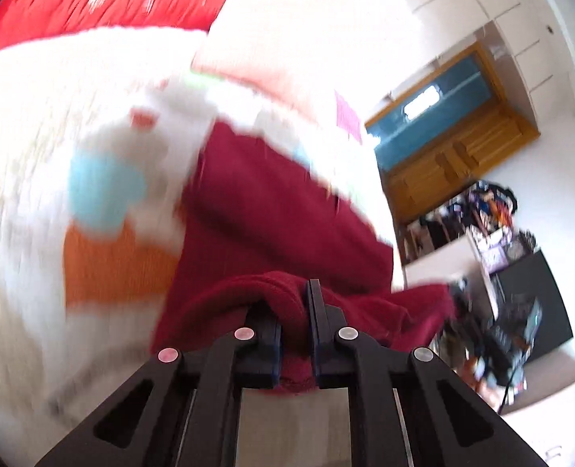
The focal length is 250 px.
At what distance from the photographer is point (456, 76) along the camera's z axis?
2.003 metres

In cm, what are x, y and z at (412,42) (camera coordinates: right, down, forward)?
(100.5, -155.0, 135.3)

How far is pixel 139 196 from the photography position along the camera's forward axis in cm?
21.1

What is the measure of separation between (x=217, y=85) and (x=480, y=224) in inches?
84.26

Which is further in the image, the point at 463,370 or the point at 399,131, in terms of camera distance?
the point at 399,131

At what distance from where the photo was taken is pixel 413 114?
2.599 m

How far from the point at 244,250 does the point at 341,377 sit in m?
0.199

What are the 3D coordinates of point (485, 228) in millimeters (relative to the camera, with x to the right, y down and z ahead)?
(1634, -30, 1553)

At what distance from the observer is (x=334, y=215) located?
1.283 ft

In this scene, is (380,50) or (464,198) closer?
(380,50)

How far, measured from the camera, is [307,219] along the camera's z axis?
330mm

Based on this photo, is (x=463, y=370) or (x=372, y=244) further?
(x=372, y=244)

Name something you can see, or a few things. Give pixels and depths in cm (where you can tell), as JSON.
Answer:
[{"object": "wooden door", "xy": [456, 155], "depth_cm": 230.7}, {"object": "quilt", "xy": [36, 190]}]

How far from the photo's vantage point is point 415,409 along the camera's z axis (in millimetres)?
51

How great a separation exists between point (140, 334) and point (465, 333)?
39.3cm

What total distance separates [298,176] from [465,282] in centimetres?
165.4

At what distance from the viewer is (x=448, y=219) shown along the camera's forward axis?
1915 millimetres

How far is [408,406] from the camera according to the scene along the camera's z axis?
56 millimetres
